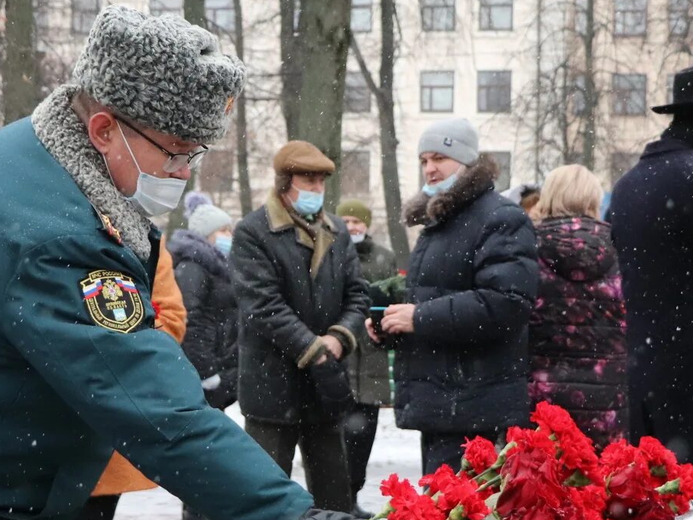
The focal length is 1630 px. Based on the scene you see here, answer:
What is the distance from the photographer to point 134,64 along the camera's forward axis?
2.87 meters

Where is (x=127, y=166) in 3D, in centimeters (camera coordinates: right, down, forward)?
(-40, -17, 296)

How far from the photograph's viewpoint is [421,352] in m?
6.23

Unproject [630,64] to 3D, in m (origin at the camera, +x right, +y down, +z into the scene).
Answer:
(8.78, -6.03, 50.85)

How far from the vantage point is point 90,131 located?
2.95m

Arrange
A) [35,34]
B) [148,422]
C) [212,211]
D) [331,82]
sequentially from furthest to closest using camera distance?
1. [35,34]
2. [331,82]
3. [212,211]
4. [148,422]

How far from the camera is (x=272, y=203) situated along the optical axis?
23.1ft

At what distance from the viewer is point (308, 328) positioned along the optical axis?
702 cm

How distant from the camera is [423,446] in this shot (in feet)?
21.1

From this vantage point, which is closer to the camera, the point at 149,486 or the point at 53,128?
the point at 53,128

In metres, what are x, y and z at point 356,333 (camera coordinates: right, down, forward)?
(0.04, 0.33, 7.35)

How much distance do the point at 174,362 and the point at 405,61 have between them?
179 feet

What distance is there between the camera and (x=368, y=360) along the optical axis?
1010 cm

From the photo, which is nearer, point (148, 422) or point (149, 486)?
point (148, 422)

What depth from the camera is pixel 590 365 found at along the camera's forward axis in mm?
6453

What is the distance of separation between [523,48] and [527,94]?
14200 mm

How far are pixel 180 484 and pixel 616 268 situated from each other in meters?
4.11

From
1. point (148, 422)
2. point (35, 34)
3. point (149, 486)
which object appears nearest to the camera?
point (148, 422)

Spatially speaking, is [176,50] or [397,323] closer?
[176,50]

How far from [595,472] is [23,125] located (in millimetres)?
1272

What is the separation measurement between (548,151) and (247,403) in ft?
122

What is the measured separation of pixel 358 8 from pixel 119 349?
146ft

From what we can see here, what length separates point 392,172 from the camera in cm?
3002
